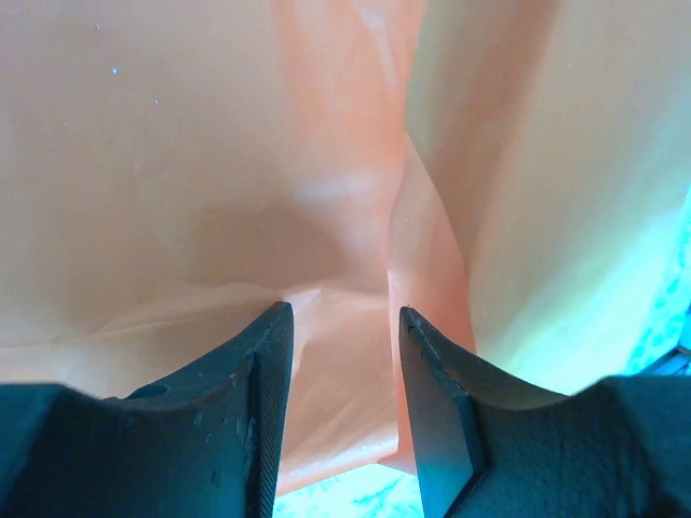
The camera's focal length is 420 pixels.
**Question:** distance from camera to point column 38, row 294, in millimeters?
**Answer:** Close to 118 mm.

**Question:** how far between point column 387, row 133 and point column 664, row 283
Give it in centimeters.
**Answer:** 40.1 cm

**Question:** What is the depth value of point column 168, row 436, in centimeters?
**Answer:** That's 6.0 cm.

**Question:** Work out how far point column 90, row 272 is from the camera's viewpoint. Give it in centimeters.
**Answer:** About 12.2 cm.

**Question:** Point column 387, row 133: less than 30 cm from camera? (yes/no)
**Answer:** yes

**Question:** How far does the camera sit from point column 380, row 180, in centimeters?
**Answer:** Depth: 15.4 cm.

